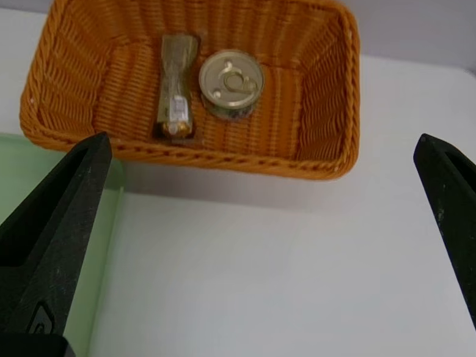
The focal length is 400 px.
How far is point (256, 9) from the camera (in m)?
0.410
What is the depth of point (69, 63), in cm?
39.3
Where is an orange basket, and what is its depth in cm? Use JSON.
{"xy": [118, 7], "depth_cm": 42.6}
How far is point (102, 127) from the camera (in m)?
0.427
